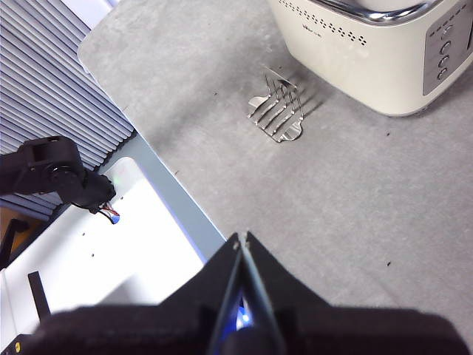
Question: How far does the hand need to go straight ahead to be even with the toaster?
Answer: That'd be 24.1 centimeters.

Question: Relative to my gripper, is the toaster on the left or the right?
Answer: Right, judging by the image.

